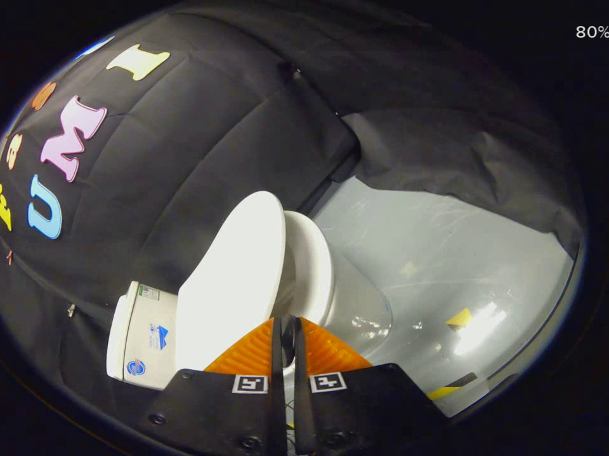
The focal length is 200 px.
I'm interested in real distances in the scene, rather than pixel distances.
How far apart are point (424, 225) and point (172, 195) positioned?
40.26 inches

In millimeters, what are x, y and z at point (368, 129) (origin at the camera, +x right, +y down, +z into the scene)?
(282, -480, 744)

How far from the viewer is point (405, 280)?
26.81 inches

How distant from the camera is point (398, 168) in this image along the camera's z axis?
82.6 cm

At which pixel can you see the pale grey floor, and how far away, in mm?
(445,240), 647 mm

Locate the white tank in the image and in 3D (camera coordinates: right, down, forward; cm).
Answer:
(143, 335), at (-38.8, 31.0, 30.9)

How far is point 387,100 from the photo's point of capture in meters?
0.51

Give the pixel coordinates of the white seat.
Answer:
(314, 266)

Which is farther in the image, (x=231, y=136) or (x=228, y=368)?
(x=231, y=136)

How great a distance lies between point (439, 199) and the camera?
735mm

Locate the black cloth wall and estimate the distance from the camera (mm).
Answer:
(178, 164), 621 mm

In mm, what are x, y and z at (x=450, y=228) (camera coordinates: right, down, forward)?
(579, 1, 649)

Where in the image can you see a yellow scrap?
(460, 317)

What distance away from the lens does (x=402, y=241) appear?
77.5 centimetres

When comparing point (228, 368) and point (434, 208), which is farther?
point (434, 208)

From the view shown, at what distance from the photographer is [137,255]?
71.3 centimetres

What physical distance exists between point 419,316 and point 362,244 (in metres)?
0.45

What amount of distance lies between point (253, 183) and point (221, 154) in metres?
0.20

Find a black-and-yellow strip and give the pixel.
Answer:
(454, 385)

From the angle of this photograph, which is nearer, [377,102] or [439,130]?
[439,130]

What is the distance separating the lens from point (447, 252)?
61.9 cm

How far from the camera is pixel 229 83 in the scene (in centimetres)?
51.4

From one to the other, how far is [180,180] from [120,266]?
0.62 meters
